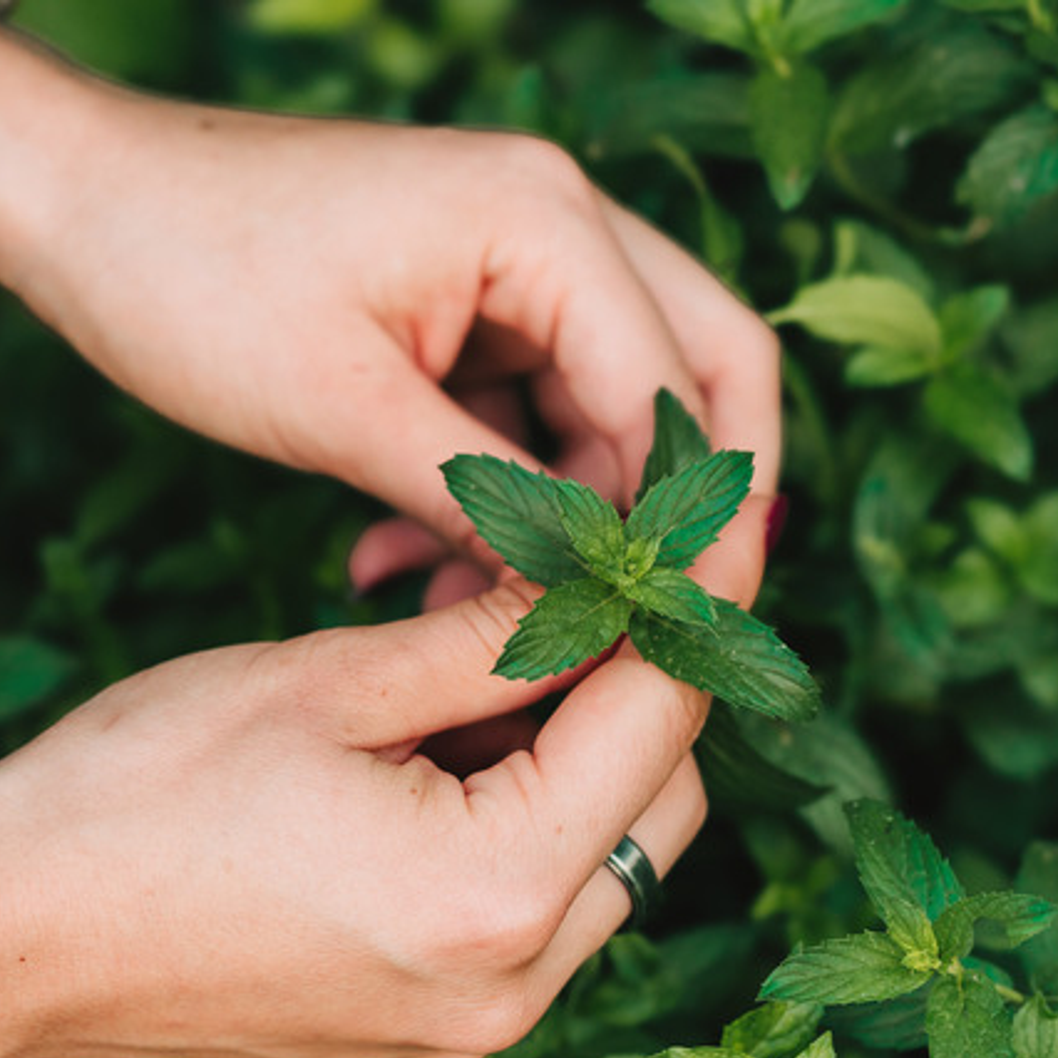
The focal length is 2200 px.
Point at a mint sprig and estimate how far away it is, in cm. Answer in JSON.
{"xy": [632, 569], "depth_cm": 40.9}
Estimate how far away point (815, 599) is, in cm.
52.7
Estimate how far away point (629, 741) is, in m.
0.403
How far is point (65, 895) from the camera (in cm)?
39.4
